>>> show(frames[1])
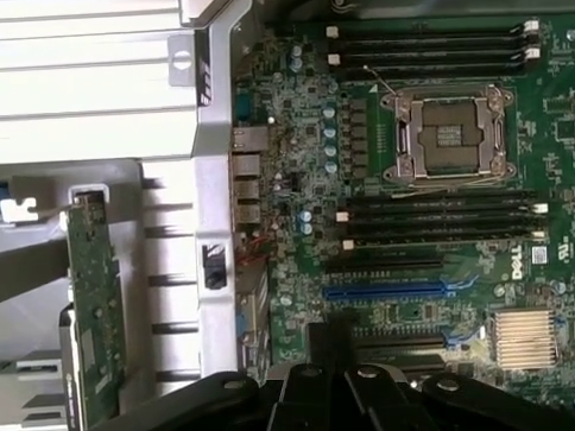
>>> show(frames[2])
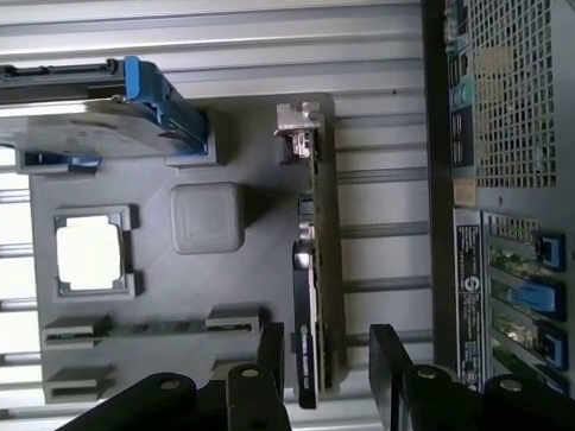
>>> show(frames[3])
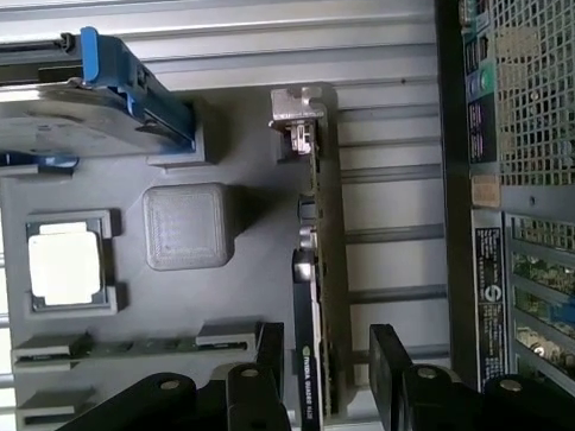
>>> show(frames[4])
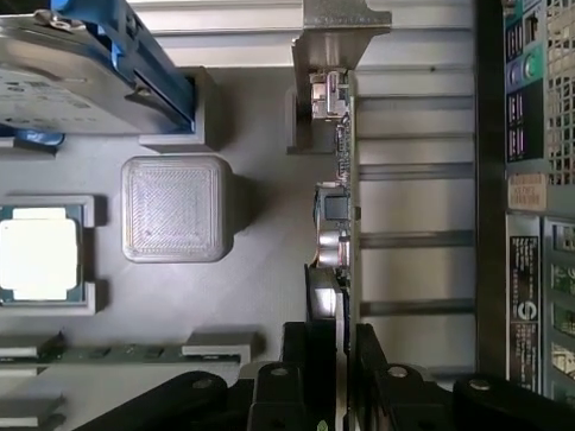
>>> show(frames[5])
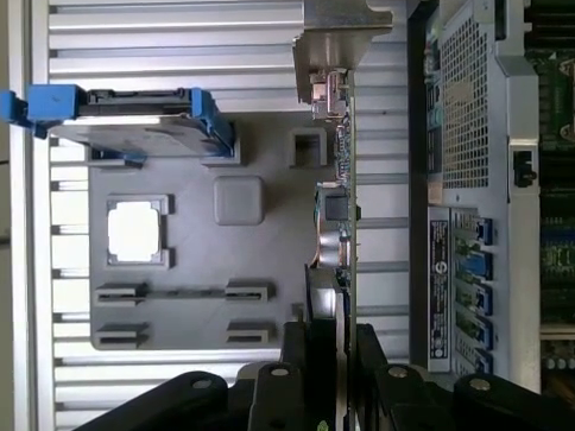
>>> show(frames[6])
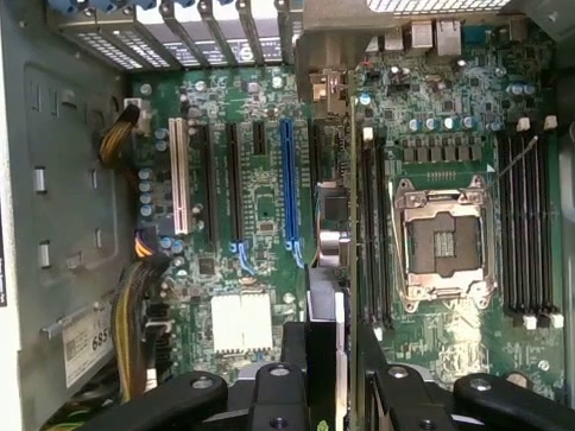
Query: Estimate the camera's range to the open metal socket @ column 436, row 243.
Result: 35.5 cm.
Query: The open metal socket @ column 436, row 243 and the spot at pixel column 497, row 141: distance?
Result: 9.0 cm.
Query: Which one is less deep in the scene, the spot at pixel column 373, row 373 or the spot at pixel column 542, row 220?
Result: The spot at pixel column 373, row 373.
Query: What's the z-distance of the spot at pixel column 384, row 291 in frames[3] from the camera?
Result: 30.6 cm.
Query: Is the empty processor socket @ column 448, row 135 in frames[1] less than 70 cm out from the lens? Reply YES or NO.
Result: YES.
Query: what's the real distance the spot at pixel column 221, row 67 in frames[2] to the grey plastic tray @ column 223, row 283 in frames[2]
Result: 15.4 cm.
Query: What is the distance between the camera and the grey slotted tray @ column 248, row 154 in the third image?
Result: 29.4 cm.
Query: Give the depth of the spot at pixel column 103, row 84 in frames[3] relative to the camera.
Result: 14.3 cm.
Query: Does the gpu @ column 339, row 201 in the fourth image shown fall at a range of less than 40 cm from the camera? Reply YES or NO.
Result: YES.
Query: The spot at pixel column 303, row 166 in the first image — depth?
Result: 35.4 cm.
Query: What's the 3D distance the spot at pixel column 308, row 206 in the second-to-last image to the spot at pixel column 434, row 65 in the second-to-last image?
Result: 15.6 cm.
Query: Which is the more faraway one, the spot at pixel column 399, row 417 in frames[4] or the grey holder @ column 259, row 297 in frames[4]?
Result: The grey holder @ column 259, row 297 in frames[4].
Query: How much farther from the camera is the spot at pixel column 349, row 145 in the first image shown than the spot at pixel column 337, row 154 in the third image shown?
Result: 5.7 cm.
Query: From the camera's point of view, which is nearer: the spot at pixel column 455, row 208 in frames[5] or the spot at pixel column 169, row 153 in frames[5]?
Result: The spot at pixel column 455, row 208 in frames[5].
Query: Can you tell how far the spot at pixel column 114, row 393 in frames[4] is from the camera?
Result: 26.7 cm.
